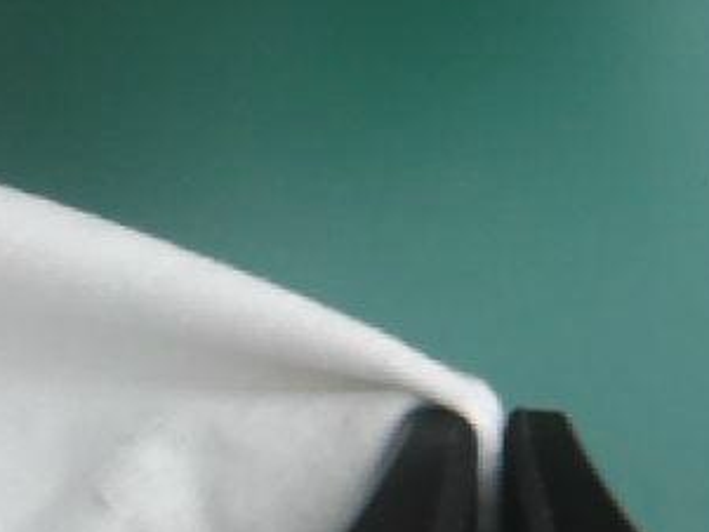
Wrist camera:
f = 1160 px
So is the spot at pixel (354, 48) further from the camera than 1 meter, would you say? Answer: No
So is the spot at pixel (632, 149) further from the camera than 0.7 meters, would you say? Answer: No
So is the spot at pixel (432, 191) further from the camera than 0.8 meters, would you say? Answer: No
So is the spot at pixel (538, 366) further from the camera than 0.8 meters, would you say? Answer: No
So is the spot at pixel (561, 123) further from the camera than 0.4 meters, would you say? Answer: Yes
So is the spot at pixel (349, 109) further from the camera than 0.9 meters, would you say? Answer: No
